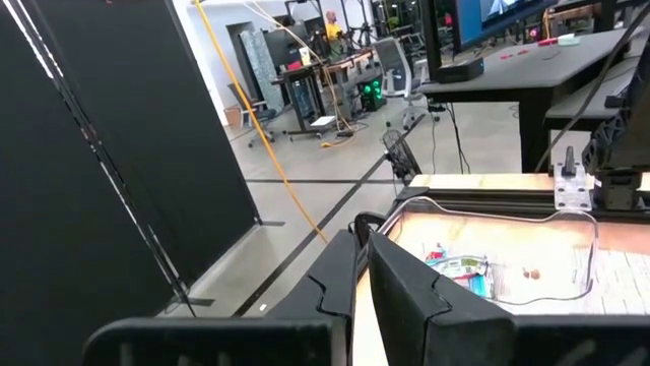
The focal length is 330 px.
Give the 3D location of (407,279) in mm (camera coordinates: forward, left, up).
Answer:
(73, -18, -21)

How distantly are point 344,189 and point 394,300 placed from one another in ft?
9.999

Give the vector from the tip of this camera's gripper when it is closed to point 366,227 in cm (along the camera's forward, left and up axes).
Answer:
(58.9, -7.1, -6.7)

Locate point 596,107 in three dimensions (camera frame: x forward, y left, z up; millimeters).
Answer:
(779, -644, 189)

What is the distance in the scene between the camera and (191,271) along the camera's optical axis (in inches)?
89.43

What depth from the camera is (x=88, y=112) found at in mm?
1694

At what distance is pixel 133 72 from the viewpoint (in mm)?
1911

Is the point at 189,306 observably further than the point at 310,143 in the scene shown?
No

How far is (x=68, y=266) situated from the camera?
61.90 inches

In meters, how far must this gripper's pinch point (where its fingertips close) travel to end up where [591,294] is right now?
0.479

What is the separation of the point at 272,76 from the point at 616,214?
520.3 centimetres

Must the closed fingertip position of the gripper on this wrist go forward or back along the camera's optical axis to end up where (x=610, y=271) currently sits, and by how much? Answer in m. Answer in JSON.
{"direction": "forward", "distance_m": 0.340}

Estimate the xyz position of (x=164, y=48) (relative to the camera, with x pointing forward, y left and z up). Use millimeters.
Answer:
(2100, 1054, 888)

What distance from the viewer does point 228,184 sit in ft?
8.539

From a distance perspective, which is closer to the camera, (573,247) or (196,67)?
(573,247)

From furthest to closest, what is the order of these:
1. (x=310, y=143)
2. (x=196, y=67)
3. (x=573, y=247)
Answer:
(x=310, y=143) → (x=196, y=67) → (x=573, y=247)

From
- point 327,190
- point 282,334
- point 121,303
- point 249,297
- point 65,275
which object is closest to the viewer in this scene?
point 282,334

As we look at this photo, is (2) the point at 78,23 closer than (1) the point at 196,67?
Yes

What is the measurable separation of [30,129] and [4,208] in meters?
0.365

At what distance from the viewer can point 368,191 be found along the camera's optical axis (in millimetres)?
2940

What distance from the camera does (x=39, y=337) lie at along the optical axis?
4.798ft

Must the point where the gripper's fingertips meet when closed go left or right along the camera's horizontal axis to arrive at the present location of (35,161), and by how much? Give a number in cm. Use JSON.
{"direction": "left", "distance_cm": 134.4}

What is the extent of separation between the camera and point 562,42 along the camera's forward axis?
1.177 meters

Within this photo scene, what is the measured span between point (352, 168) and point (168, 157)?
1927 millimetres

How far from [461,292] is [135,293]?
221.8 centimetres

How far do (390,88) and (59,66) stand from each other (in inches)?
140.29

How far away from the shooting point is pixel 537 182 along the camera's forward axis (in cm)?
69.0
